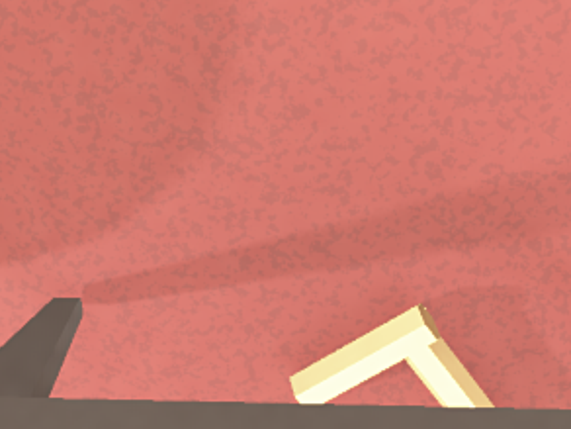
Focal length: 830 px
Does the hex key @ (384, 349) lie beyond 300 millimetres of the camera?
No.
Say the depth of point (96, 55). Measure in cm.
Approx. 15.7 centimetres.
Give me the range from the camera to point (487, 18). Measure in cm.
Approx. 14.9 centimetres.
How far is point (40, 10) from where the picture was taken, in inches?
Approx. 6.0 inches.
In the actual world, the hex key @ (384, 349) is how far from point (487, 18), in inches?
Approx. 2.8 inches.
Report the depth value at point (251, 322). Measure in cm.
Approx. 18.2 centimetres.
